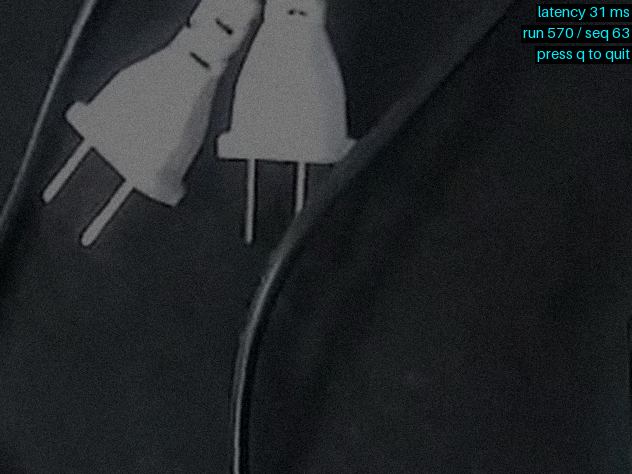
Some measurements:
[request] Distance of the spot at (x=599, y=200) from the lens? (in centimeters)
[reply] 17
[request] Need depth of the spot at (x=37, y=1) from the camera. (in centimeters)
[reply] 22
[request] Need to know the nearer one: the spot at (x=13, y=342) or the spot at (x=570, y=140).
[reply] spot at (x=570, y=140)
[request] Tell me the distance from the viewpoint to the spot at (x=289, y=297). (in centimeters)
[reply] 18
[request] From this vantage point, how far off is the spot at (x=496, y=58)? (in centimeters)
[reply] 18
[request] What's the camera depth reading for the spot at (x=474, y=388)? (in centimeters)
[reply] 17
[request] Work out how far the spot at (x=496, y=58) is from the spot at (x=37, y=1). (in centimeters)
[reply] 9
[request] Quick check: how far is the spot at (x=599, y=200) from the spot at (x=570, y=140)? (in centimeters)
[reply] 1
